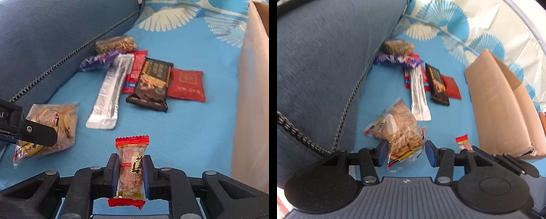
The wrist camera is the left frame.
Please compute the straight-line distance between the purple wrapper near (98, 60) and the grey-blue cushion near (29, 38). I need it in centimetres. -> 11.9 cm
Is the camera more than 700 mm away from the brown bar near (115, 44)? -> no
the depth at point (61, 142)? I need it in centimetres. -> 22.1 cm
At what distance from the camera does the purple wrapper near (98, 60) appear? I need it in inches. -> 12.9 in
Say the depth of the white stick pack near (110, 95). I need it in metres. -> 0.292 m
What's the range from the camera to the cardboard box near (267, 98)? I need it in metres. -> 0.123 m
